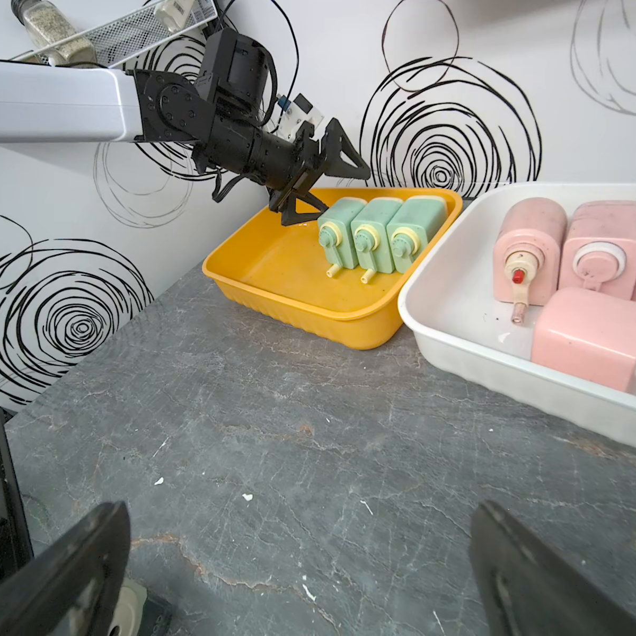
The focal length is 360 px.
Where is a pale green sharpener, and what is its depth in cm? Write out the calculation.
Location: (420, 219)
Edges: (392, 255), (436, 196)
Apparent size = sqrt((436 - 392)**2 + (255 - 196)**2) = 74 px
Actual size ~ 8.6 cm
Depth = focal length * actual size / apparent size = 360 * 8.6 / 74 = 41.8 cm
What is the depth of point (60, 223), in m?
0.65
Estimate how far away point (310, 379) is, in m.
0.42
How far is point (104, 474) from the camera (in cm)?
43.2
